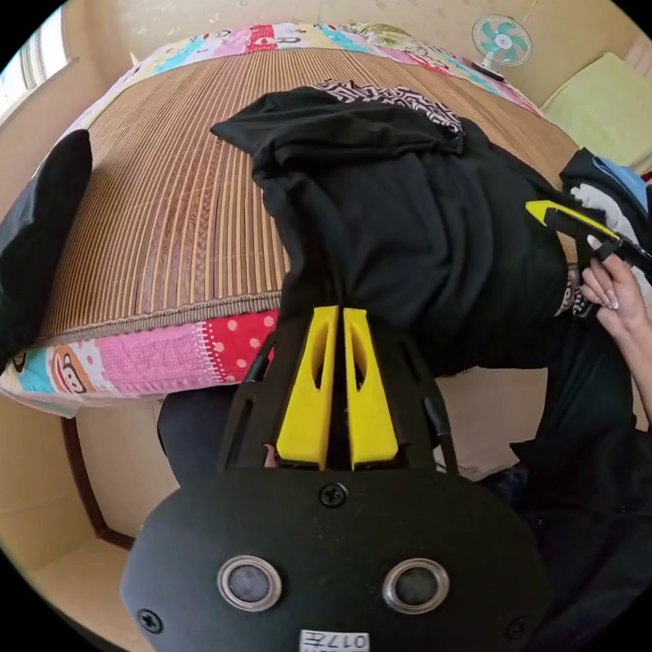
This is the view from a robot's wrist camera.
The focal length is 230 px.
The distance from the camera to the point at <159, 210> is 7.6 inches.
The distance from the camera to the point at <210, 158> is 8.6 inches.
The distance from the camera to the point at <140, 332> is 6.5 inches.
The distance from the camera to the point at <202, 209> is 7.7 inches.
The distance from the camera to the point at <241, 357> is 7.0 inches.
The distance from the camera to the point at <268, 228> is 7.6 inches.
